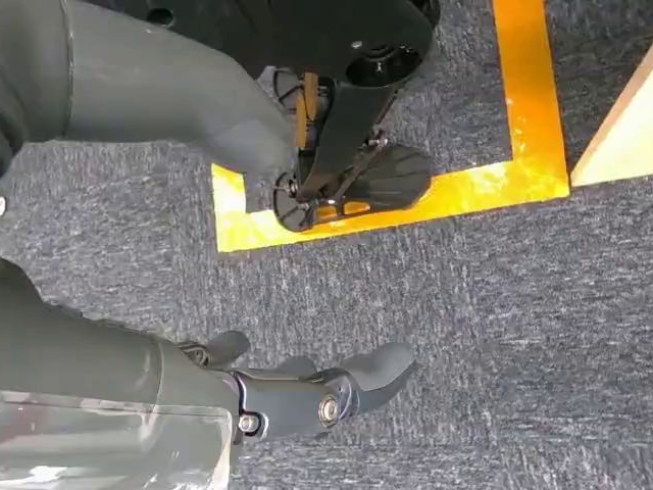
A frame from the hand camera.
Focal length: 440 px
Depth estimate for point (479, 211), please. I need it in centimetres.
~63.5 centimeters
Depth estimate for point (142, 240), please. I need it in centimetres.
~82.6 centimeters
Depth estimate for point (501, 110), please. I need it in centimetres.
~63.8 centimeters
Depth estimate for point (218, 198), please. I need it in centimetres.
~77.9 centimeters
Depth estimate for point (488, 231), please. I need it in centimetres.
~62.8 centimeters
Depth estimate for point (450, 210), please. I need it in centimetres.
~64.7 centimeters
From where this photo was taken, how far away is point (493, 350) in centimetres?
~61.2 centimeters
